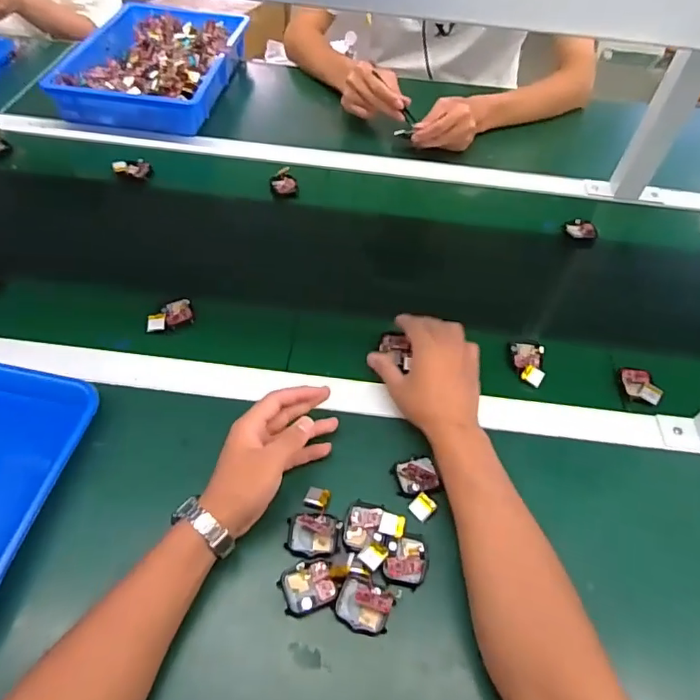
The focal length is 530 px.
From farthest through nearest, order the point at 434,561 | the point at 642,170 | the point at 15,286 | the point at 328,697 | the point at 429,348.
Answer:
the point at 642,170 > the point at 15,286 > the point at 429,348 > the point at 434,561 > the point at 328,697

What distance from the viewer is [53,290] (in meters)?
0.642

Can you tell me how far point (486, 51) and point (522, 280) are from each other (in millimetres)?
548

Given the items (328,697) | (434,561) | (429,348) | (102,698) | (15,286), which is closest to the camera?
(102,698)

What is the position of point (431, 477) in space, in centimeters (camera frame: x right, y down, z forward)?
(7.7, 12.1, 50.1)

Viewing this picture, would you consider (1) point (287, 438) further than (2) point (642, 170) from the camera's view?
No

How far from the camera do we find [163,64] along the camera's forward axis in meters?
0.856

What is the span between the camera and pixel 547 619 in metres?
0.369

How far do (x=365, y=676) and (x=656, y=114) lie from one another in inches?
29.52

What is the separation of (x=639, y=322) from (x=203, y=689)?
0.749 metres

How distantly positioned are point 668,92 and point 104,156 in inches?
30.52

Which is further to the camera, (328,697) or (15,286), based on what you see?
(15,286)

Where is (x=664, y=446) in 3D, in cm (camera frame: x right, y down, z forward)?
(32.7, 10.1, 55.1)

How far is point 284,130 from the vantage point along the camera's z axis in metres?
0.998

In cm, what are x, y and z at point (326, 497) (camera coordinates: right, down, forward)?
(-2.1, 13.6, 48.7)

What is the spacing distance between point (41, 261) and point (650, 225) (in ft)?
2.843

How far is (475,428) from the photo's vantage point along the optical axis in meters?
0.491

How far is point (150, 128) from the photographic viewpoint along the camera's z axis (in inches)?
32.76

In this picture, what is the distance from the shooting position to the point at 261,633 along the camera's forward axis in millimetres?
423

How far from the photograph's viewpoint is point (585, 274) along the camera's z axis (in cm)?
87.0

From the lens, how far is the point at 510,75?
1.117 metres

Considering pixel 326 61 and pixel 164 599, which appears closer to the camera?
pixel 164 599

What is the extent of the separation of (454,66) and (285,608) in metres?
1.027
